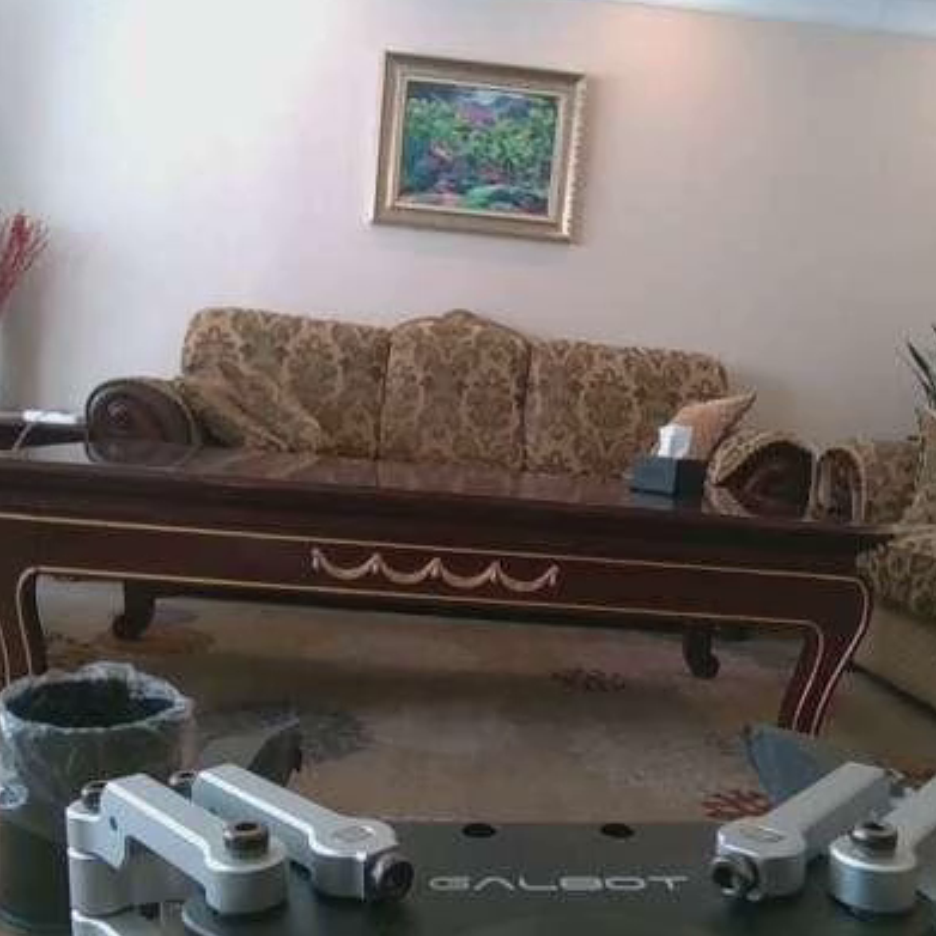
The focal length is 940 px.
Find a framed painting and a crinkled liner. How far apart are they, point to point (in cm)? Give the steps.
Framed painting: pixel (477, 137), depth ≈ 363.8 cm
Crinkled liner: pixel (46, 760), depth ≈ 107.0 cm
Difference across the image ≈ 184.7 cm
Depth difference = 363.8 − 107.0 = 256.8 cm
Distance = √(difference across the image² + depth difference²) = √(184.7² + 256.8²) = 316.3 cm
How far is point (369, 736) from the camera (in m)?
1.855
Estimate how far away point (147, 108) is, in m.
3.568
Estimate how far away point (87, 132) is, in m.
3.567
